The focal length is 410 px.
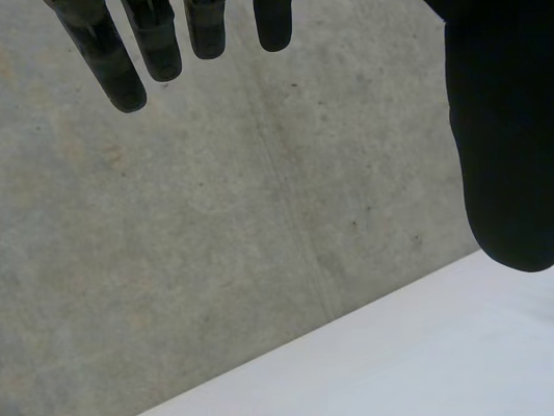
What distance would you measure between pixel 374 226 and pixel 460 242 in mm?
197

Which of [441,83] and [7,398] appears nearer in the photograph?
[7,398]

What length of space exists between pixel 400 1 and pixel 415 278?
531 mm

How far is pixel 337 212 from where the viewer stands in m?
0.75

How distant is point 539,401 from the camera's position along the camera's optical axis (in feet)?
1.45

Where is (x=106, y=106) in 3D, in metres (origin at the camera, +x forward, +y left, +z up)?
(0.645, 0.270, 0.161)

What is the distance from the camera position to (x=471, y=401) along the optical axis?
0.47m

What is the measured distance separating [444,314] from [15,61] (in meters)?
0.77

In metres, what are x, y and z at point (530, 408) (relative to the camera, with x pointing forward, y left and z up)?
(0.438, -0.275, -0.217)

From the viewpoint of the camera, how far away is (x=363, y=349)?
2.061 feet

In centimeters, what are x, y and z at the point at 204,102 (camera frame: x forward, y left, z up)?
(68.1, 12.1, 17.7)

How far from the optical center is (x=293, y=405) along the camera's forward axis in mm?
553

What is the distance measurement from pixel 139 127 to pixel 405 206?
0.50 metres

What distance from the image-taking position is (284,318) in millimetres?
735

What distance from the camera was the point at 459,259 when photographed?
0.81m

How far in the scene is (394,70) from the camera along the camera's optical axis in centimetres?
76.0

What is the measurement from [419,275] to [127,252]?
1.771 ft

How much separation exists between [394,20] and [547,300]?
21.51 inches

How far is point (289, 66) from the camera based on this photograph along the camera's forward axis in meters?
0.71

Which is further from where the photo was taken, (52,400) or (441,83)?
(441,83)
